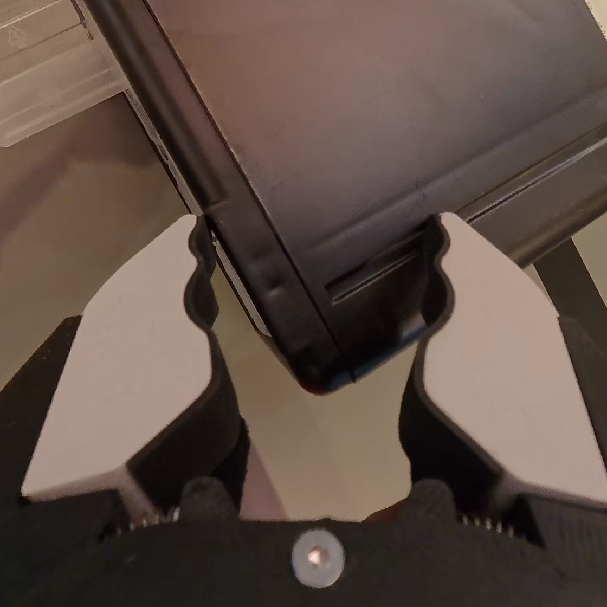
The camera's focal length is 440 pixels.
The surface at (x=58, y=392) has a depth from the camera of 7.6cm.
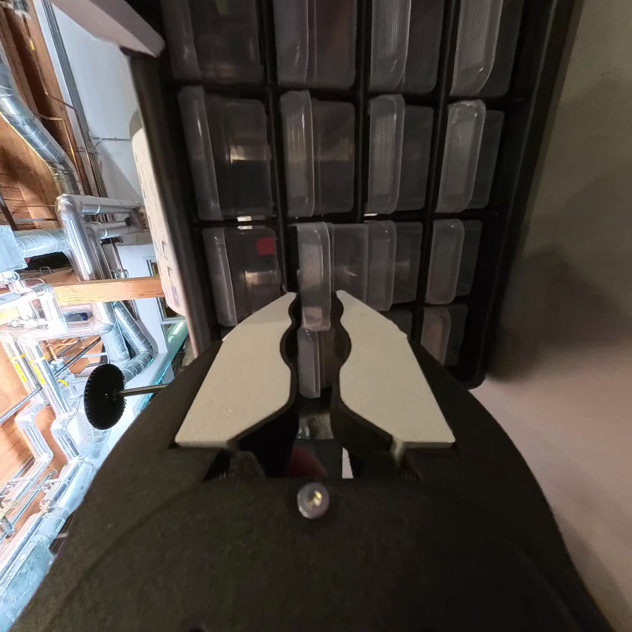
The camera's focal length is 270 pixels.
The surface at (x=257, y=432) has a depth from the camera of 6.5cm.
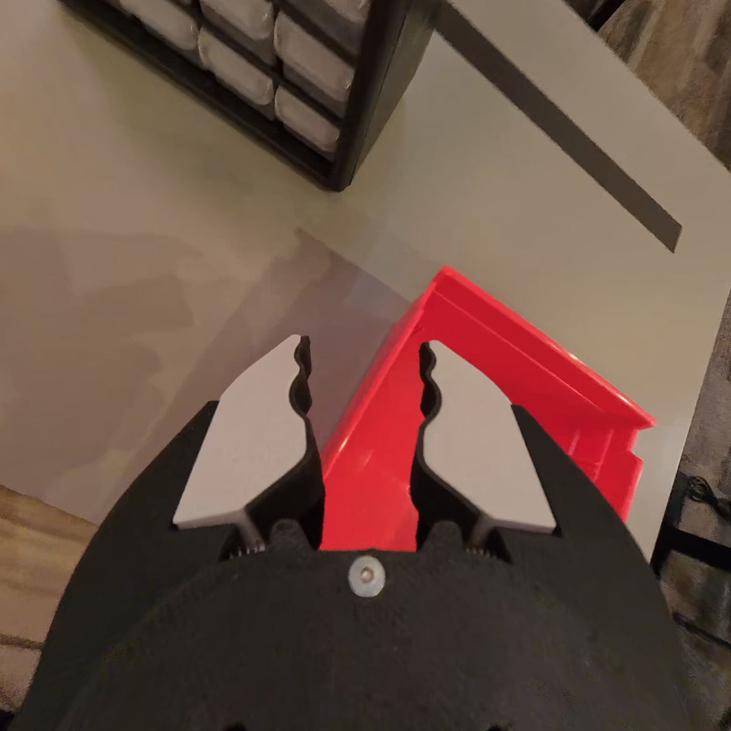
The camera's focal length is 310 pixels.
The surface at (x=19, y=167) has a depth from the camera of 22.9cm.
